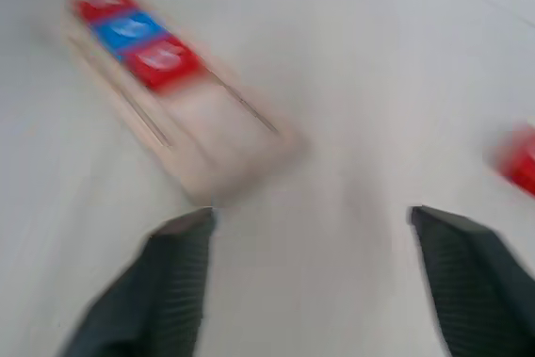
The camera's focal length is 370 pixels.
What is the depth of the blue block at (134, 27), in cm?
20.6
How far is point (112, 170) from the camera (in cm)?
16.4
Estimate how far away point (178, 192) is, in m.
0.158
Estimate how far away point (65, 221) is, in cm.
15.2
